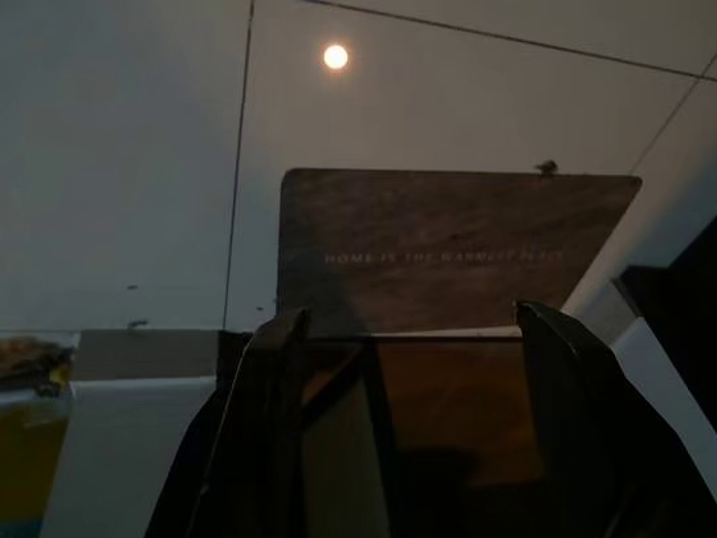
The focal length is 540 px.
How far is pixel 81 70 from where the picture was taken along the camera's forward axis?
1.783ft

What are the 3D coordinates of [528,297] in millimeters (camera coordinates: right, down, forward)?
(300, 49, 939)

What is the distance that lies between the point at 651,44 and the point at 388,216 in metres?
0.382

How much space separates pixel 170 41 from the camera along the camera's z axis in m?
0.534

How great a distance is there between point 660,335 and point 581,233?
0.671 feet

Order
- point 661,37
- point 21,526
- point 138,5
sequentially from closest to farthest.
1. point 138,5
2. point 661,37
3. point 21,526

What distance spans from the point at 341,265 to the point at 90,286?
0.371 metres

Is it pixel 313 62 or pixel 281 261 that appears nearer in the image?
pixel 313 62

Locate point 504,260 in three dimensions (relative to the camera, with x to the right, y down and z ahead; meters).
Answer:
(0.236, -0.015, 0.856)

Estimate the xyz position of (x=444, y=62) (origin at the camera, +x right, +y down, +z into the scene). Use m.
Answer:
(0.096, -0.229, 0.582)

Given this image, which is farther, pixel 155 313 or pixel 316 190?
pixel 155 313

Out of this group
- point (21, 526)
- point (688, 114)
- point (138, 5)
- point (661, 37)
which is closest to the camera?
point (138, 5)

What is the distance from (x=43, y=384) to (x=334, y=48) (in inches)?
28.35

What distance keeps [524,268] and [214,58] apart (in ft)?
1.893

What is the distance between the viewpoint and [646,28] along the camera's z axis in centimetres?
58.3

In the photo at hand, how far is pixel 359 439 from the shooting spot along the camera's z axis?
910mm

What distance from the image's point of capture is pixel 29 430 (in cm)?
89.4

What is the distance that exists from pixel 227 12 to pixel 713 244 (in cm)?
80.9

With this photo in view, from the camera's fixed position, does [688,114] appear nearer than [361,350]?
Yes

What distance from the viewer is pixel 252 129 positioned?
2.036ft

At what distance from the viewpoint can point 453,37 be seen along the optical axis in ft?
1.841

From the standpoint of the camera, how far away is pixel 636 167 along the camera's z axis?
2.457ft

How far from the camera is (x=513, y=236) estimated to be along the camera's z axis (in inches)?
32.17
